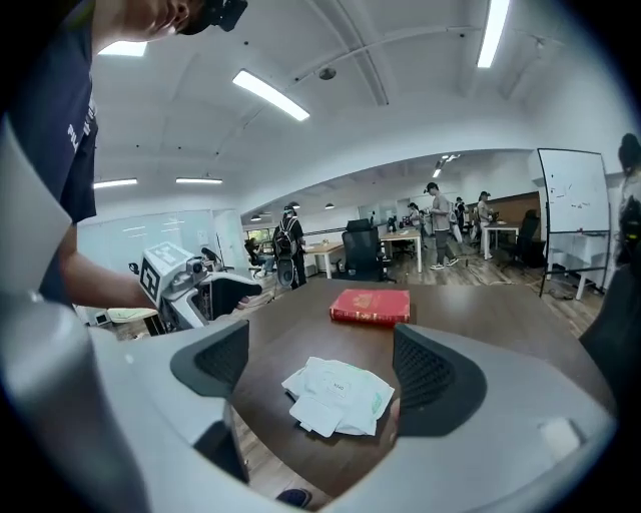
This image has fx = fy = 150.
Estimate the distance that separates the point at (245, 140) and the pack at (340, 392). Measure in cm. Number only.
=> 468.8
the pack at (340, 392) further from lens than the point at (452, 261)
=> No.
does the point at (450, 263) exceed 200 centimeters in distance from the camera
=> Yes.
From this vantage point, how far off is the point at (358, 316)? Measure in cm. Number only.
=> 49.7
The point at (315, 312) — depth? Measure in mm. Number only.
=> 638
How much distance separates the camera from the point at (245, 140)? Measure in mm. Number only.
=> 3144
